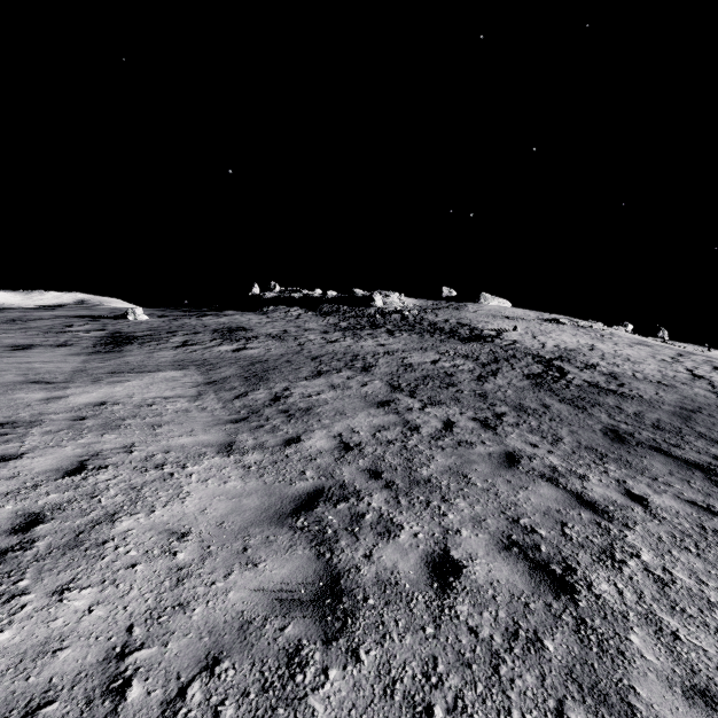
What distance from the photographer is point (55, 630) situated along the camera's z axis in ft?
8.30

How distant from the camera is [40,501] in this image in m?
4.03

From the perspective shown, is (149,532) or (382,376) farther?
(382,376)

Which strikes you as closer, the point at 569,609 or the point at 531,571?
the point at 569,609

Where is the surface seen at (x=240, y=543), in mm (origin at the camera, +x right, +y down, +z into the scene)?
(-1215, 1892, 3753)

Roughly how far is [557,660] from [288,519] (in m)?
2.83

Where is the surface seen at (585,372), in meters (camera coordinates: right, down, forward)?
(10.17, 0.61, 16.38)

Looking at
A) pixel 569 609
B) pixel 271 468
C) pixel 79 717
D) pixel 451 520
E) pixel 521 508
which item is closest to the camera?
pixel 79 717

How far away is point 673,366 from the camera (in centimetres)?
1941

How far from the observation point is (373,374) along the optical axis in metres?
14.2

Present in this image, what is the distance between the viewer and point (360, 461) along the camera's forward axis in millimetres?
6290

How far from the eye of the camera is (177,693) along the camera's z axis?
86.6 inches

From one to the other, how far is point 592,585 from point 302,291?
64.5 meters

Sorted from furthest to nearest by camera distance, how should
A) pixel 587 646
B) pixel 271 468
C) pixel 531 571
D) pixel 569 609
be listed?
pixel 271 468 → pixel 531 571 → pixel 569 609 → pixel 587 646

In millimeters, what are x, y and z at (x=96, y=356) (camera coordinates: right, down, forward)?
(-10740, -101, 15131)

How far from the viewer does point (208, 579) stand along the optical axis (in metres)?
3.19

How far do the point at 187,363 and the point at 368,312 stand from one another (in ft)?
97.4

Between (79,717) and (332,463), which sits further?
(332,463)

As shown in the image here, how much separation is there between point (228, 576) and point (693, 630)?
396 centimetres

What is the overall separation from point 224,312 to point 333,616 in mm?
45736

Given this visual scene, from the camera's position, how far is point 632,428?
9.60 meters

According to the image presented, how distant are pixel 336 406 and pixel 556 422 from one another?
594 centimetres

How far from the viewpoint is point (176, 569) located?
3.27 metres
